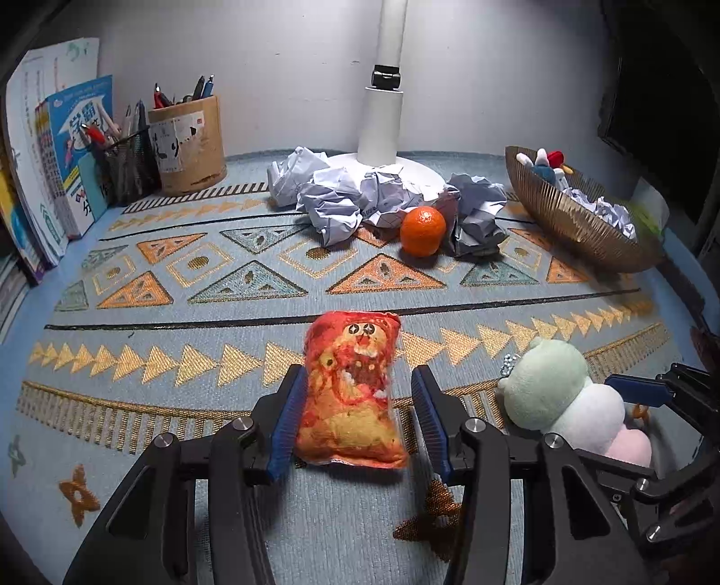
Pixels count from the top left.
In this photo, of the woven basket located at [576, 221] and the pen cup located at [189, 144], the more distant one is the pen cup.
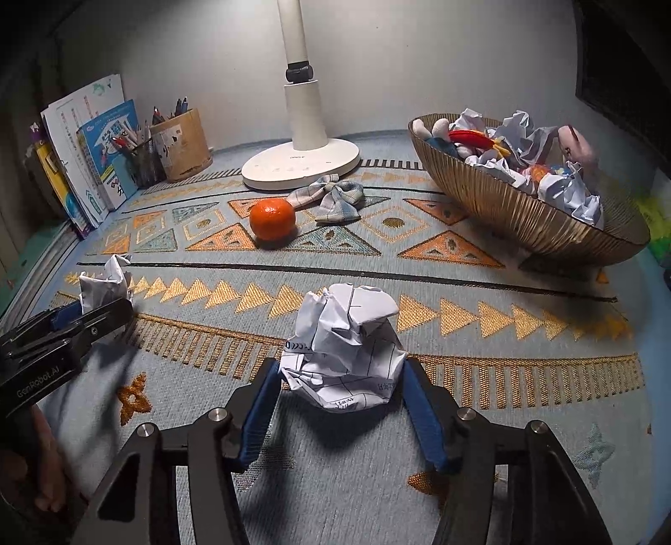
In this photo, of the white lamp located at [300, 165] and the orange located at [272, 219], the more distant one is the white lamp.
